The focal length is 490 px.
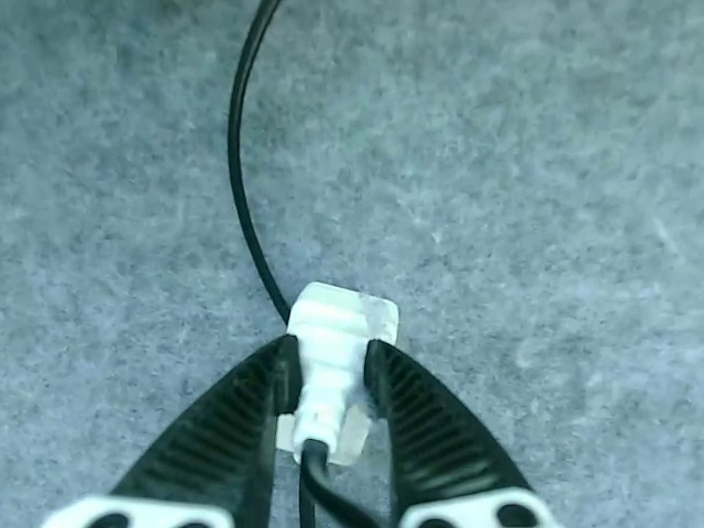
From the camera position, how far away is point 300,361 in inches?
4.95

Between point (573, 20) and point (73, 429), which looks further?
point (73, 429)

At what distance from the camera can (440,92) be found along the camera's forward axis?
5.19 inches

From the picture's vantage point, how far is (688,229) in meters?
0.132

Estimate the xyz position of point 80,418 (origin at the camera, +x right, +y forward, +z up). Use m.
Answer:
(-0.102, 0.179, -0.056)

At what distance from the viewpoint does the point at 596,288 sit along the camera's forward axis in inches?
5.49

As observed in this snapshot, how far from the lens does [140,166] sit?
0.149 meters

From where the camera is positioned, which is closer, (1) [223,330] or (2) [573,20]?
(2) [573,20]

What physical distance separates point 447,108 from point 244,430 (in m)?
0.094

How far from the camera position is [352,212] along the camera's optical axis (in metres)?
0.144

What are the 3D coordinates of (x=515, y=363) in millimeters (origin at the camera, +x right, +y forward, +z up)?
(45, 149, -30)

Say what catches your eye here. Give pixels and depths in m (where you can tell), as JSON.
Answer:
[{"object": "white plug", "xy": [336, 320], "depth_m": 0.136}, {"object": "black cord", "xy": [235, 165]}]

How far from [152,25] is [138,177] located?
0.141ft

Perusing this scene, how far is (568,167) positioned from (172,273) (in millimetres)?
121

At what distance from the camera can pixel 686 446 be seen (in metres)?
0.148

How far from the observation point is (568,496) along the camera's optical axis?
0.159m

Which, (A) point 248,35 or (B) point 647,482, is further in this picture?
(B) point 647,482

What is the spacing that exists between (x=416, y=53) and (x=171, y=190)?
82mm
